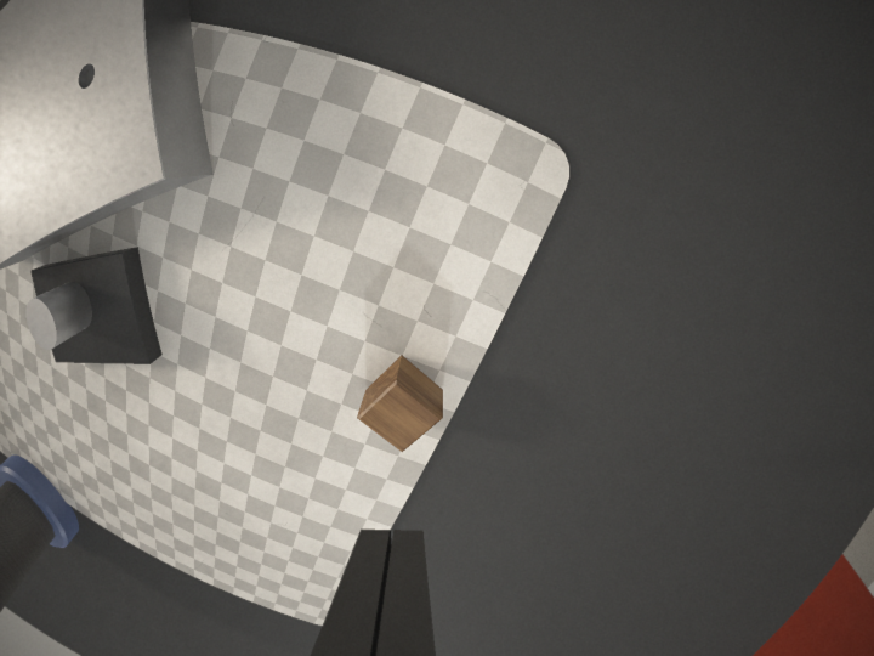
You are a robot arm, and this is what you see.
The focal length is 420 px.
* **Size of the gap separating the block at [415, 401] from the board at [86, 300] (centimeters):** 10
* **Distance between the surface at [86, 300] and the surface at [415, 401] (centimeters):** 16
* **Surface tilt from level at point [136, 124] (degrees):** 0
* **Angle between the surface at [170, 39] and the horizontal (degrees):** 90
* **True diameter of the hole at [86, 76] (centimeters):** 1
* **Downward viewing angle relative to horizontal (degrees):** 69
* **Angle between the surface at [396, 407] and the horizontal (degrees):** 0
